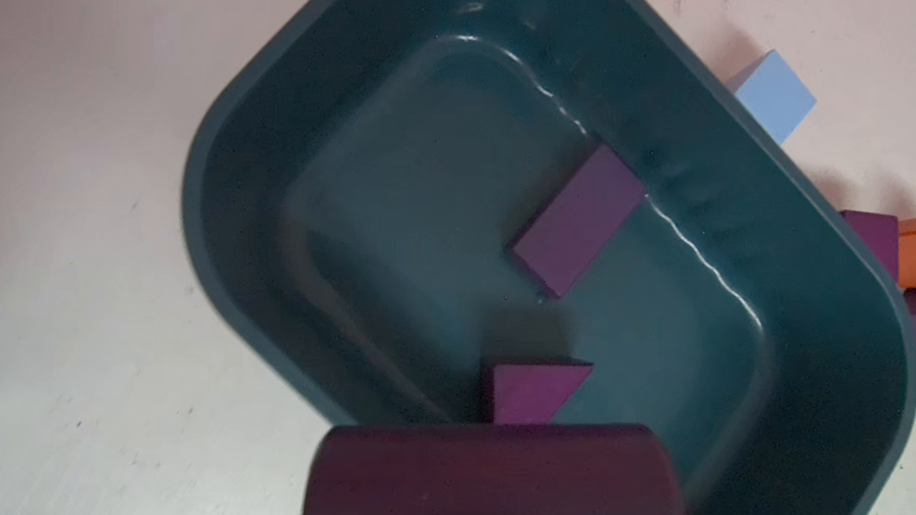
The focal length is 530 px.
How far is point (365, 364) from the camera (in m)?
0.214
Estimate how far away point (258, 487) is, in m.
0.210
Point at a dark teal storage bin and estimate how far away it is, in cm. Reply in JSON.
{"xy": [479, 53], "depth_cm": 23.3}
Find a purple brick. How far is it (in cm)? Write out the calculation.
Position in the image: (573, 227)
Edges: (532, 275), (627, 168)
Apparent span = √((627 - 532)² + (275 - 168)²) = 143 px
Physical span ≈ 6.1 cm
Depth = focal length · physical span / apparent span = 530 · 6.1 / 143 = 22.6 cm
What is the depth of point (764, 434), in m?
0.237
